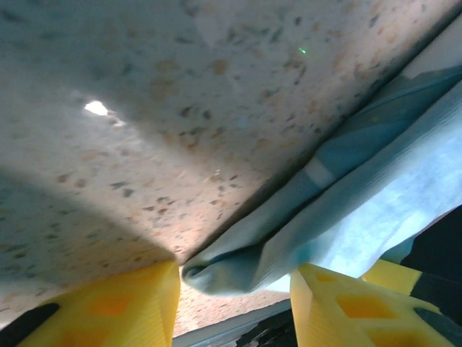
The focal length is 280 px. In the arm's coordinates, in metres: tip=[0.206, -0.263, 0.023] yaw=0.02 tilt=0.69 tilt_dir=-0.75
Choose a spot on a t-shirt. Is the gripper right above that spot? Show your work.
T-shirt: at (217, 277)
Where the gripper would land: (234, 276)
Gap right in the picture ~ -0.005 m
Gap up in the picture ~ -0.004 m
Picture right, in the arm's axes = (cos(yaw), sin(yaw)) = (cos(0.02), sin(0.02)) = (1.000, 0.020)
Picture up, in the arm's axes = (-sin(yaw), cos(yaw)) = (-0.020, 1.000)
Move = gap right * picture right + gap up * picture up = -0.005 * (1.000, 0.020) + (-0.004) * (-0.020, 1.000) = (-0.005, -0.004) m
Target = tip + move = (0.206, -0.263) + (-0.005, -0.004) = (0.201, -0.267) m
Length of the move = sqrt((-0.005)**2 + (-0.004)**2) = 0.006 m
Lined up (within 0.02 m)? 0.006 < 0.02, so yes
